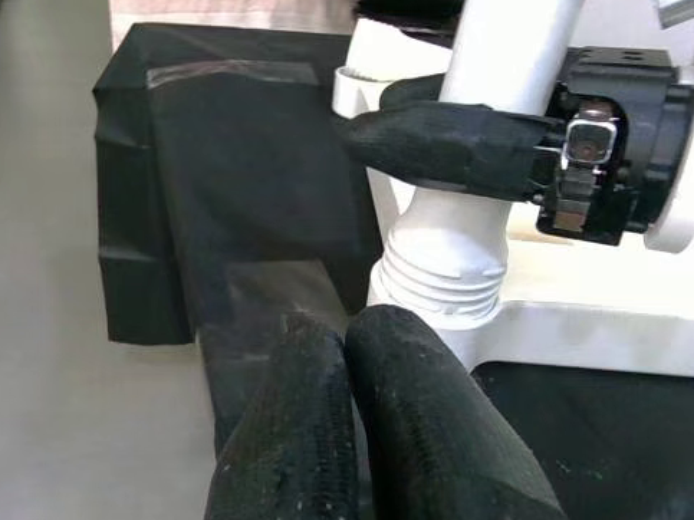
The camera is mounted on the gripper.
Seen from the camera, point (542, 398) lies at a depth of 10.4 in.
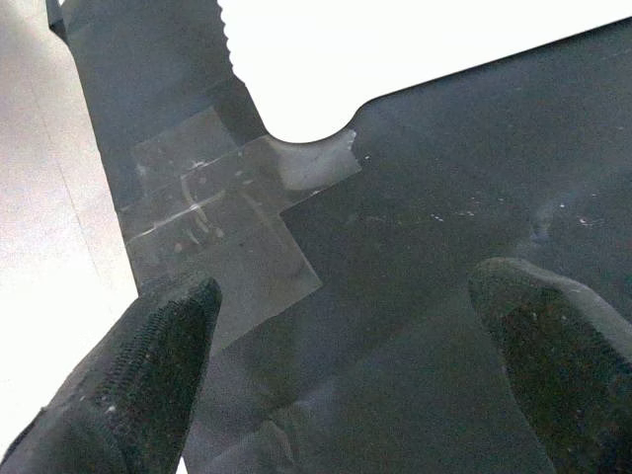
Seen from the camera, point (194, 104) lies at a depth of 10.1 in.
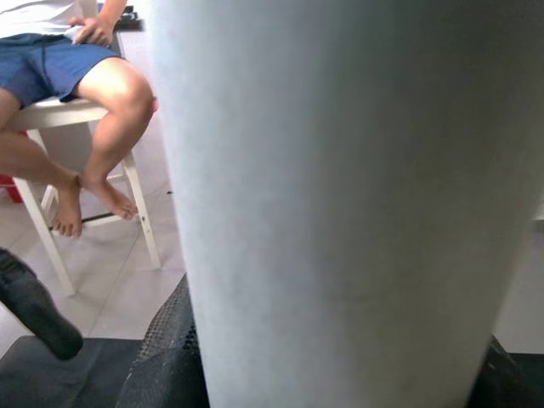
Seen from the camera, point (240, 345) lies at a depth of 2.4 in.
